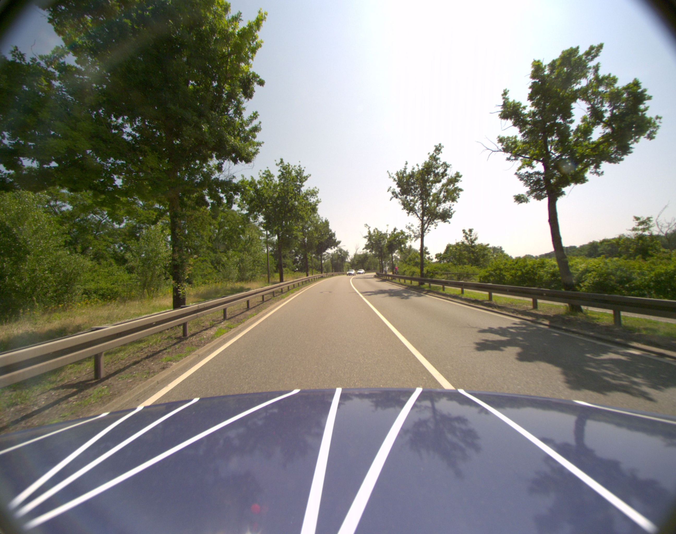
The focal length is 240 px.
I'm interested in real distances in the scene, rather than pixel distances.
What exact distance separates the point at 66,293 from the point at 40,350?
7440 millimetres

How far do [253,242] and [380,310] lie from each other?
2545 cm

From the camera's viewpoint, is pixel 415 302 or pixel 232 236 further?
pixel 232 236

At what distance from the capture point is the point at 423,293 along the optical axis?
14.0 m

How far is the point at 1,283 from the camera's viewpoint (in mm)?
8753

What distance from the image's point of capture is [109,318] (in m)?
8.23

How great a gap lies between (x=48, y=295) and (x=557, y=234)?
20.8 metres

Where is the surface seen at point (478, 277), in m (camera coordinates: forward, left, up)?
(15.49, -9.10, -0.51)

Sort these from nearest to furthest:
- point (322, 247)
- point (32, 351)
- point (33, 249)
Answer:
point (32, 351) → point (33, 249) → point (322, 247)

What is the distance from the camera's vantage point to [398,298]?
12.7m

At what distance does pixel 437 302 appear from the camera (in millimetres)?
10926

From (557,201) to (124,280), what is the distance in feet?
75.7

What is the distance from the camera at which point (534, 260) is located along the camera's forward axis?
1292cm

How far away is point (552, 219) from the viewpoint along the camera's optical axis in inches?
261

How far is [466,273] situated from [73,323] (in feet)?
69.9

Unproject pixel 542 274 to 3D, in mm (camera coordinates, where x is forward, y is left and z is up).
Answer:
(11215, -9610, -218)

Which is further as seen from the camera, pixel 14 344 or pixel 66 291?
pixel 66 291

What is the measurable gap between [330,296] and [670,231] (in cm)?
1734

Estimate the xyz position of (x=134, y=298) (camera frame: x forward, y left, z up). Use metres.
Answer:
(15.87, 13.71, -1.92)

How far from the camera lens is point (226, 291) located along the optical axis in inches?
645

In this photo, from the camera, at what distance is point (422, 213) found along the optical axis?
17.8 metres

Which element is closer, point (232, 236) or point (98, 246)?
point (98, 246)

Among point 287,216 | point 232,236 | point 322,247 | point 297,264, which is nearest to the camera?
point 287,216
